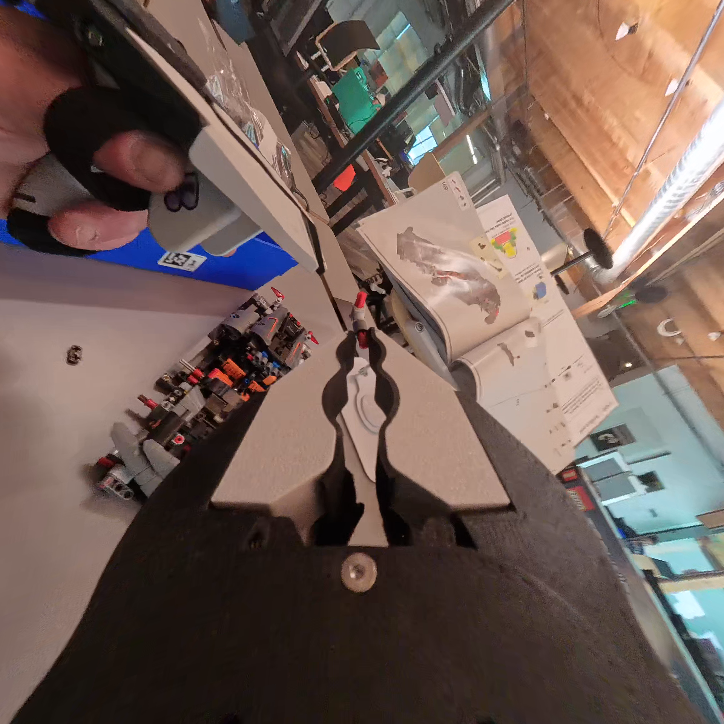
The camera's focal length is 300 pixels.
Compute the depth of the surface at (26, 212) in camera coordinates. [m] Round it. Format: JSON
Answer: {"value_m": 0.15}
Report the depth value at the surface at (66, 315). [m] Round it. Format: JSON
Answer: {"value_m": 0.25}
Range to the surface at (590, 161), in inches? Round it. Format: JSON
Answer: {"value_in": 189}
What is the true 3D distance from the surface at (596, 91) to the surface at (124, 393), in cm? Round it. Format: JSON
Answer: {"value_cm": 586}
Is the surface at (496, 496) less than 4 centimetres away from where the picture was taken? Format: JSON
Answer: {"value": false}
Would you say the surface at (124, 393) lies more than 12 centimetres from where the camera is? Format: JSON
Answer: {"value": true}
